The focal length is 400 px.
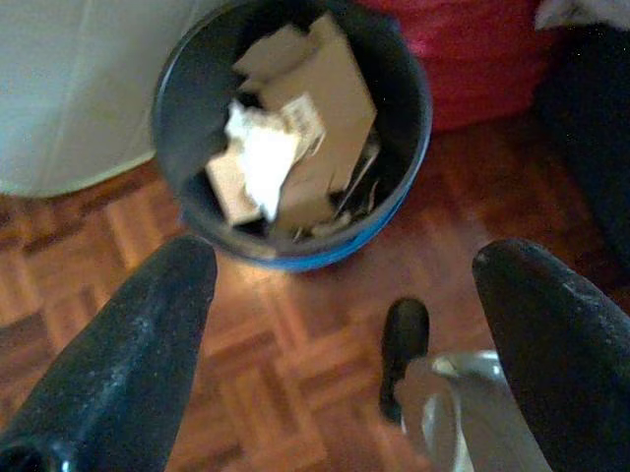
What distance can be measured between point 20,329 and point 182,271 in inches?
30.23

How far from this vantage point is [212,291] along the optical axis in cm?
9.9

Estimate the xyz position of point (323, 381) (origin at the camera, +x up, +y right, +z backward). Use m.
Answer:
(-0.238, 0.015, -0.648)

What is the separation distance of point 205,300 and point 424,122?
1.344 feet

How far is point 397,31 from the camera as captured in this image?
43.8cm

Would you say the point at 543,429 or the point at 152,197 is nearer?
the point at 543,429

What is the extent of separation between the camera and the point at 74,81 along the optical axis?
0.47 m

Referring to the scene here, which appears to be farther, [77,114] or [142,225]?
[142,225]

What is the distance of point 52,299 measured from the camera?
673 millimetres

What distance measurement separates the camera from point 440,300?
25.89 inches

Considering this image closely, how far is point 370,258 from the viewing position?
0.67 meters

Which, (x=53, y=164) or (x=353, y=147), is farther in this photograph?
(x=53, y=164)

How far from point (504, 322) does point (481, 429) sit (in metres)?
0.23

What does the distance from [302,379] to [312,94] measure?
440mm

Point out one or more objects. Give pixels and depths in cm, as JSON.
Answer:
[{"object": "bin", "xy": [295, 127], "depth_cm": 52.8}]

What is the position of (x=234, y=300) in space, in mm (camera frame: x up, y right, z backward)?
(-108, -133, -665)

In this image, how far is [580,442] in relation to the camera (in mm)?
66

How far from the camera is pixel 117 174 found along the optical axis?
2.267ft
